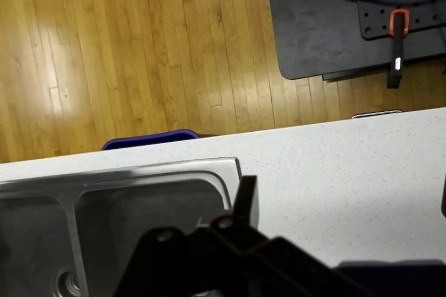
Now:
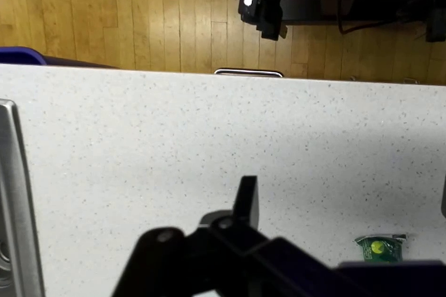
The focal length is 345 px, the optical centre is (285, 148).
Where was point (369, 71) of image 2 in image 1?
[440, 101]
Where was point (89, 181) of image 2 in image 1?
[289, 203]
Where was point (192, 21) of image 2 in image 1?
[280, 89]
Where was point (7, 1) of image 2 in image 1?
[138, 100]
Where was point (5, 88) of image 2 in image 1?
[231, 149]
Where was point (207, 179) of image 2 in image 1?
[373, 188]
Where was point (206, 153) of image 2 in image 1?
[370, 170]
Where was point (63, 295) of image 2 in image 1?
hidden
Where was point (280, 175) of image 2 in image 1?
[426, 177]
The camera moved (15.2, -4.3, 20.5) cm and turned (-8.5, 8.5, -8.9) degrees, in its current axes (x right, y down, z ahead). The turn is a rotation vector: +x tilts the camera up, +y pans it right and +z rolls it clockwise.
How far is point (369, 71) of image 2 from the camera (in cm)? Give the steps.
Same point in image 1: (440, 101)
Lens distortion: small
Corrected for the turn = (440, 101) rotated by (8.5, -8.5, 8.9) degrees = (394, 72)
Parallax in x = 394 - 369 = 25 px
Pixels from centre = 394 - 285 = 109 px
Depth = (focal length * move right - pixels from centre * move ahead) / parallax = (345 * 15.2 - 109 * 20.5) / 25 = (5244 - 2234.5) / 25 = 3009.5 / 25 = 120.4 cm
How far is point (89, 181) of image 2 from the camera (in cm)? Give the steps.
Same point in image 1: (289, 203)
Lens distortion: small
Corrected for the turn = (289, 203) rotated by (8.5, -8.5, 8.9) degrees = (233, 148)
Parallax in x = 233 - 89 = 144 px
Pixels from centre = 233 - 285 = -52 px
Depth = (focal length * move right - pixels from centre * move ahead) / parallax = (345 * 15.2 - (-52) * 20.5) / 144 = (5244 - (-1066)) / 144 = 6310 / 144 = 43.8 cm
